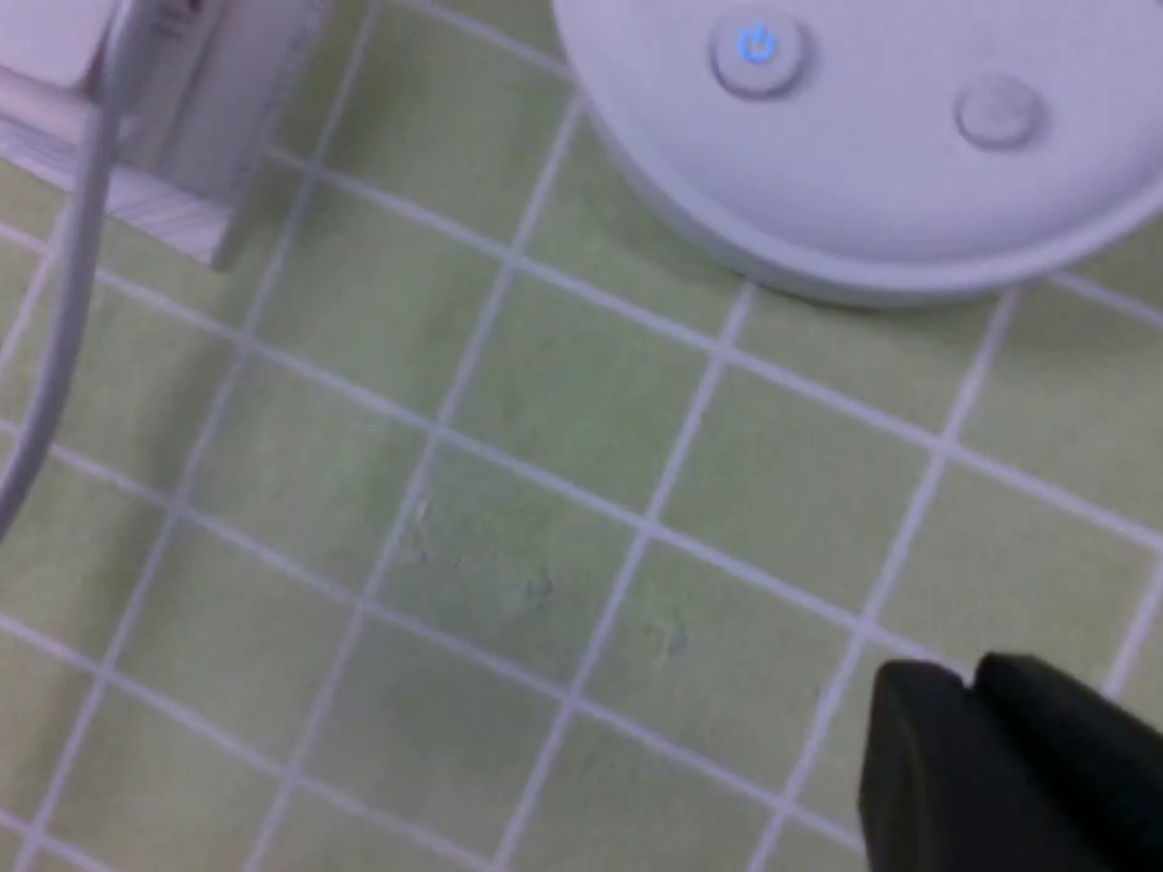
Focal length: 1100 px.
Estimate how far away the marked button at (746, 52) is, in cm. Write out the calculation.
Real size: about 1.7 cm
Edge pixels: (711, 52), (807, 52)
Size in the image = 807 - 711 = 96 px
Depth = focal length * real size / size in the image = 1100 * 1.7 / 96 = 19.5 cm
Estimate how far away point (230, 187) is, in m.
0.23
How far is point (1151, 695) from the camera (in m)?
0.22
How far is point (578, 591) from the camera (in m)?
0.23
